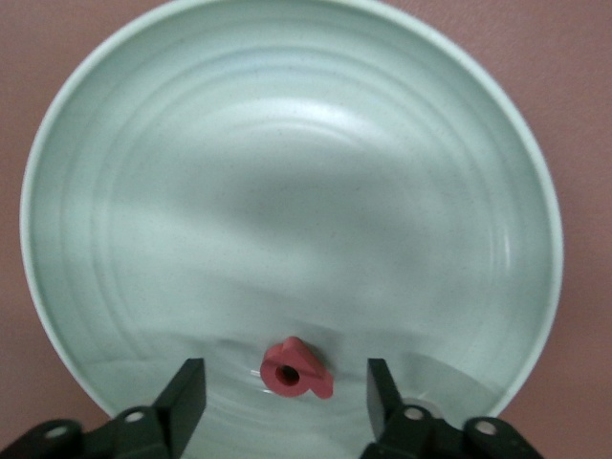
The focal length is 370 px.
The distance from the camera to pixel (568, 87) is 5 inches.
The segment joining pixel (382, 241) and pixel (568, 87) has a length of 3 inches.
In camera coordinates, pixel (382, 241) has a depth of 6 inches.
From pixel (201, 189) to pixel (571, 53) it is 6 inches.
In the real scene, pixel (560, 265) and pixel (489, 397) are separated by 2 inches, point to point.
The range from the camera to pixel (571, 53) is 5 inches.
